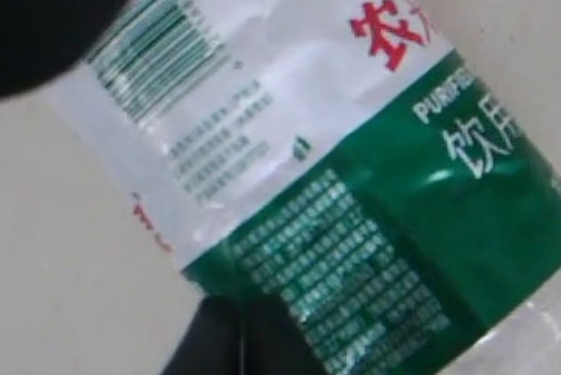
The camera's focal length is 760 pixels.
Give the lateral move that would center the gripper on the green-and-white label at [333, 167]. Right by 1.3 centimetres.
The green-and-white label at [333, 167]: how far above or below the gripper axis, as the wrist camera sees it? Up by 2.8 centimetres.
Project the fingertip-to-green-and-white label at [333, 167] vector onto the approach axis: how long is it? 0.9 centimetres.
